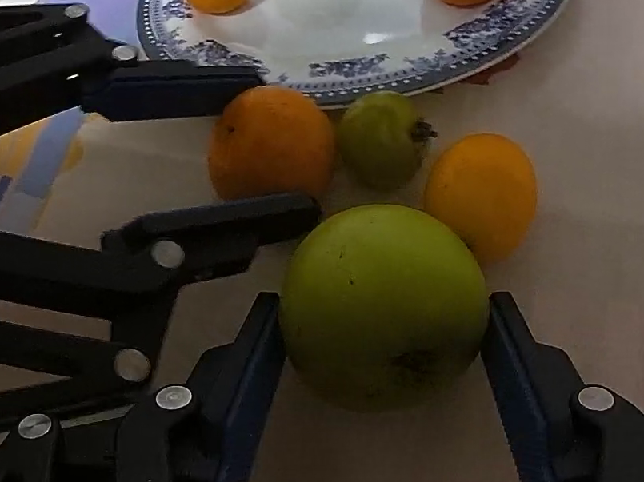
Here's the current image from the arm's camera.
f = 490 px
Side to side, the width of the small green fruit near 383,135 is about 2.6 cm.
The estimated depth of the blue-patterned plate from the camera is 20.4 cm.
